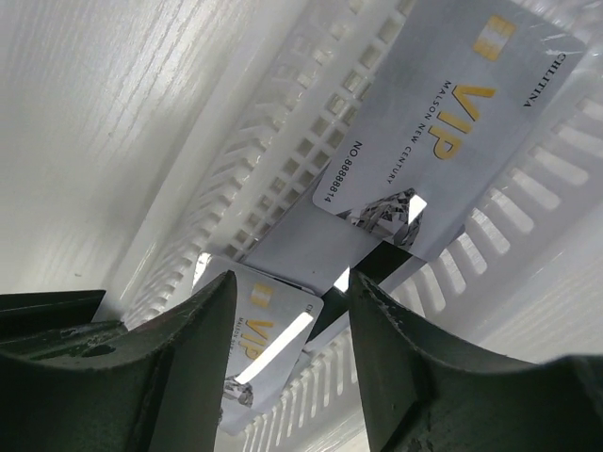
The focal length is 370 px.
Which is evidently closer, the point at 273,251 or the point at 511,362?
the point at 511,362

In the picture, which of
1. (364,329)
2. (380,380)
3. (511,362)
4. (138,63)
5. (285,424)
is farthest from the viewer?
(285,424)

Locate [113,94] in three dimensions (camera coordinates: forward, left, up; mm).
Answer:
(150, 77, 55)

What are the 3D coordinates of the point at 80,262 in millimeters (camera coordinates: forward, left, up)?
(189, 114, -17)

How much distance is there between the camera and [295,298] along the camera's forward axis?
0.547 feet

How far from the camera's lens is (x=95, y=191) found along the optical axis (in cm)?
17.0

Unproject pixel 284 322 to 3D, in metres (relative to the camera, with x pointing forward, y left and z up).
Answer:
(0.174, 0.008, -0.044)

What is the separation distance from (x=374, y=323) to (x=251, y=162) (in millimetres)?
82

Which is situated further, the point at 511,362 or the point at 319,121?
the point at 319,121

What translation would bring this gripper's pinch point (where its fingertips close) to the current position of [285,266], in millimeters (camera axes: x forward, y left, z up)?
(12, 3, 4)

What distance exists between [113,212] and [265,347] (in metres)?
0.097

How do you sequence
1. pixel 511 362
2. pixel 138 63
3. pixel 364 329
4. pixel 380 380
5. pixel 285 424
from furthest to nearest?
pixel 285 424
pixel 138 63
pixel 364 329
pixel 380 380
pixel 511 362

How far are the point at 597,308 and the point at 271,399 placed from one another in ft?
0.519

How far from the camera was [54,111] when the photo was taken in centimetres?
15.7

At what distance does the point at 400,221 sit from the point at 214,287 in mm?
73

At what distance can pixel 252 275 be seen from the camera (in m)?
0.166

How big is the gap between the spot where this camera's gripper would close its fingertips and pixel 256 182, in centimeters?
4.2

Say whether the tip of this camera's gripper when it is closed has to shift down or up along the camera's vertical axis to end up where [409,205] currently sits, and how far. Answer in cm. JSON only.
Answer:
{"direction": "up", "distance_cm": 2.9}

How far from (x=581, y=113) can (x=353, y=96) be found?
0.075 meters

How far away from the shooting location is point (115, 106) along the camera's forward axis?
151 millimetres

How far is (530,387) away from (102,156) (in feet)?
0.569

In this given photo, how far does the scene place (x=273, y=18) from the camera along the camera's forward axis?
4.98 inches

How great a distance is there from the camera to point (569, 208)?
128 millimetres

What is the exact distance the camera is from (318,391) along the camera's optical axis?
0.555ft

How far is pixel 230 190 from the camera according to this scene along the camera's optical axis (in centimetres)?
15.6

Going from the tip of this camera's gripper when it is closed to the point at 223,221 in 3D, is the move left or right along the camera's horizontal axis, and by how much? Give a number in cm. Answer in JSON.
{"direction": "left", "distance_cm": 3.0}

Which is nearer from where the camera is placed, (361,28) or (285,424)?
(361,28)
